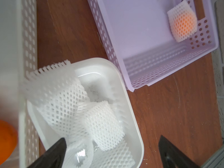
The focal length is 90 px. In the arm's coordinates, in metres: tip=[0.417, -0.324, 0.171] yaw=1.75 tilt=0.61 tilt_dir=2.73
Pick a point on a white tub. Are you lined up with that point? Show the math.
White tub: at (132, 116)
Where the gripper would land, going straight down: (96, 117)
Offset right in the picture ≈ 0.076 m
Offset up in the picture ≈ -0.007 m
Picture right, in the arm's axes = (cos(yaw), sin(yaw)) = (cos(1.75), sin(1.75)) = (-0.178, 0.984)
Picture up, in the arm's axes = (-sin(yaw), cos(yaw)) = (-0.984, -0.178)
Move = offset right × picture right + offset up × picture up = 0.076 × (-0.178, 0.984) + (-0.007) × (-0.984, -0.178) = (-0.007, 0.076) m
New position = tip + move = (0.417, -0.324) + (-0.007, 0.076) = (0.410, -0.248) m
Distance to move = √((-0.007)² + 0.076²) = 0.076 m
Lined up (within 0.02 m)? 0.076 ≥ 0.02, so no
